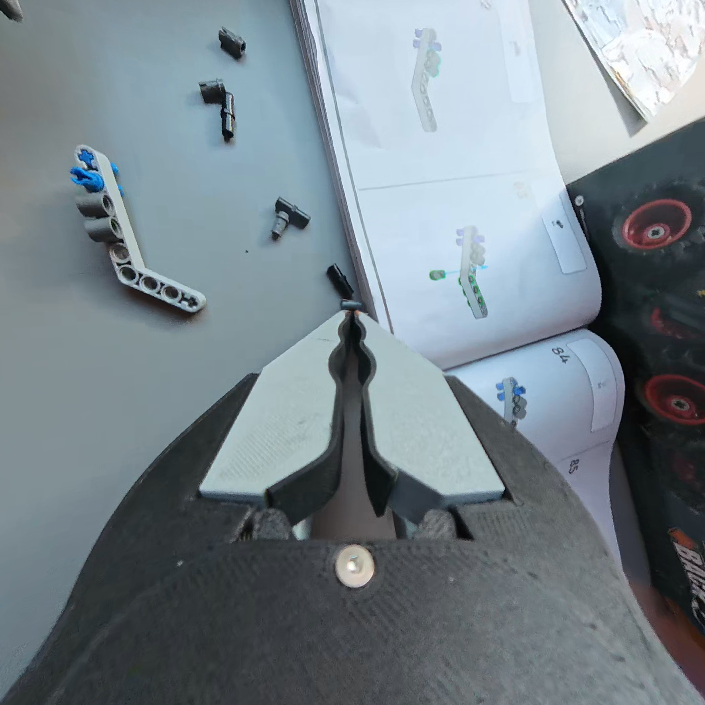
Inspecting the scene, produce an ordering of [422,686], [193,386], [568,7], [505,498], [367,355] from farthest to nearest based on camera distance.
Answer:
[568,7], [193,386], [367,355], [505,498], [422,686]

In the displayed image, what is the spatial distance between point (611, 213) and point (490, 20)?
11.7 cm

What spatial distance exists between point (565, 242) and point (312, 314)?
0.457ft

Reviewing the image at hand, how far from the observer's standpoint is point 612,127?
7.41 inches

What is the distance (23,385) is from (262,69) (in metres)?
0.161

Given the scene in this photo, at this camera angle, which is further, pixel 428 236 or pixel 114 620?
pixel 428 236

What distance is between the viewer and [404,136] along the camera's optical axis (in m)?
0.150

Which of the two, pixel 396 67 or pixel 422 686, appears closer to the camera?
pixel 422 686

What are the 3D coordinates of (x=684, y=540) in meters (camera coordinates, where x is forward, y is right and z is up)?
(0.184, 0.188, -0.105)

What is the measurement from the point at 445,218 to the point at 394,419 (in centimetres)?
11.6

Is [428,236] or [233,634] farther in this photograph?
[428,236]

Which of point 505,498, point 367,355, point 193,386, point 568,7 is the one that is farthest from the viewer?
point 568,7

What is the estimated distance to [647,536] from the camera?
0.207 metres

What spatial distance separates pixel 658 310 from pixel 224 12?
0.237 meters

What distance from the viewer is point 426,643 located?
4.3cm

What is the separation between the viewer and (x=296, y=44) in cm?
14.1

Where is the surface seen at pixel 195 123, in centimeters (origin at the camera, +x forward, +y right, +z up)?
(13.2, -6.6, 9.6)

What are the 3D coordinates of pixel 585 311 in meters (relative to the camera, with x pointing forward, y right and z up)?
(0.173, 0.126, 0.023)

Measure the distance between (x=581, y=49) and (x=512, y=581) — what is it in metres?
0.268

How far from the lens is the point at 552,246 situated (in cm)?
16.7

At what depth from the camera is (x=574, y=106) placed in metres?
0.180

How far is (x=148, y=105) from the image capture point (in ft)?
0.418

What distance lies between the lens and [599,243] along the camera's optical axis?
16.8 cm
